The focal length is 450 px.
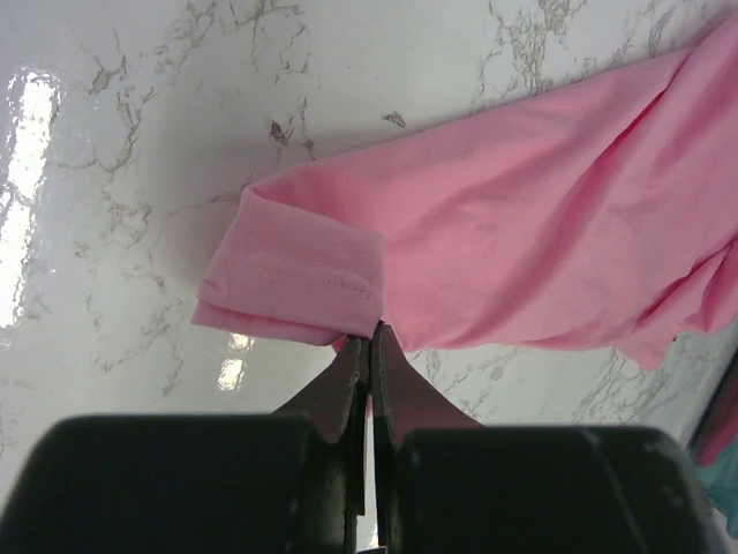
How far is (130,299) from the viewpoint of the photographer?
0.208 metres

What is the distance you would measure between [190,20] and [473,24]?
0.141m

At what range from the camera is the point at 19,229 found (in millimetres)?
178

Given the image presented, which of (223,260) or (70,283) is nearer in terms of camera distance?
(223,260)

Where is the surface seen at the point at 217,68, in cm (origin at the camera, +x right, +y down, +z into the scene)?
(-6.7, -8.9, 19.0)

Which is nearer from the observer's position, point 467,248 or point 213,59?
point 213,59

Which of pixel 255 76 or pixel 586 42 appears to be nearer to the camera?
pixel 255 76

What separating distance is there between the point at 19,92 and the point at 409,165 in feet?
0.538

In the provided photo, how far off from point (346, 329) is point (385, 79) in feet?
0.471

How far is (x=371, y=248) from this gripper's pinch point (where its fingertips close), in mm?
31

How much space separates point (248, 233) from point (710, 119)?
329 mm

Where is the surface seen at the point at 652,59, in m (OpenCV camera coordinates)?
(0.182, -0.144, 0.293)

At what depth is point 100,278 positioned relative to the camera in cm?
19.9

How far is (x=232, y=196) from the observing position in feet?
0.696

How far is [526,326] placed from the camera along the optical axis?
0.302 metres

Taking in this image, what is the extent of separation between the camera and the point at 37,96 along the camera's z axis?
16.6cm

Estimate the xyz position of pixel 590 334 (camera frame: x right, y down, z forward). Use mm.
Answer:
(169, 43, 352)

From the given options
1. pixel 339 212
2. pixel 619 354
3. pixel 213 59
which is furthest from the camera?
pixel 619 354

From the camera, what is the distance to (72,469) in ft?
0.108

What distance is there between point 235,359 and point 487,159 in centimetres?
17.5

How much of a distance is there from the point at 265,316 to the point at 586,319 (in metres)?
0.278

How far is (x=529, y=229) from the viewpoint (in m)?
0.273

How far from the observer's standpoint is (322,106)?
8.51 inches

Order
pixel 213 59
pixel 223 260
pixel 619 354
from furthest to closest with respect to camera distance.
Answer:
1. pixel 619 354
2. pixel 213 59
3. pixel 223 260

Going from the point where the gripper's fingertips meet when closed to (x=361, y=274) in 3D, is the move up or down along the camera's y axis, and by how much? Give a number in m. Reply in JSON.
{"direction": "up", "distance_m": 0.020}

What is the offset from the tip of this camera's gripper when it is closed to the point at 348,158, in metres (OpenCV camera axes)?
(-0.012, -0.078, 0.074)

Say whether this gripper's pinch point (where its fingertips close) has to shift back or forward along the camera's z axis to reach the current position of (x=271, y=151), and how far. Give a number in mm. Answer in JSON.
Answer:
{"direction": "forward", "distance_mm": 64}
